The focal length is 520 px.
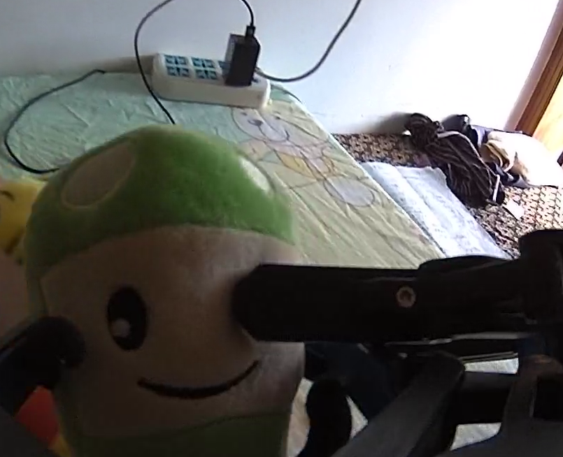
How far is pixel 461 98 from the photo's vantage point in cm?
119.2

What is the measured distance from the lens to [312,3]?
0.806m

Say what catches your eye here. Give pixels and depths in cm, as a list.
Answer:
- power strip (211, 79): 69.9 cm

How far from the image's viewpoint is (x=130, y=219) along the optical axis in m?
0.115

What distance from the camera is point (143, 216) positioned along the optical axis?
0.115 metres

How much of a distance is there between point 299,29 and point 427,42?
333mm

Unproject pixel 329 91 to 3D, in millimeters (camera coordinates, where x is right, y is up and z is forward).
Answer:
(94, 255, 958)

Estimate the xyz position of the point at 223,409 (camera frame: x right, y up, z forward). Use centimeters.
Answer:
(-1.2, -4.2, 11.5)

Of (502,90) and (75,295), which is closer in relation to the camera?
(75,295)

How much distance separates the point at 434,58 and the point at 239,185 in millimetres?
1046

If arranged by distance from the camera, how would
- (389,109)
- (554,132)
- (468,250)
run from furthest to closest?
(554,132) > (389,109) > (468,250)

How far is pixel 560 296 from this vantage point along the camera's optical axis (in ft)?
0.326

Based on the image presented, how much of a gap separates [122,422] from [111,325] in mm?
24

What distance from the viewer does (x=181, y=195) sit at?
0.118 m

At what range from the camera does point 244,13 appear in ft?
2.470

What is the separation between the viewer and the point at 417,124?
110.1 centimetres

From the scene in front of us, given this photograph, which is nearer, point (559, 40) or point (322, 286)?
point (322, 286)
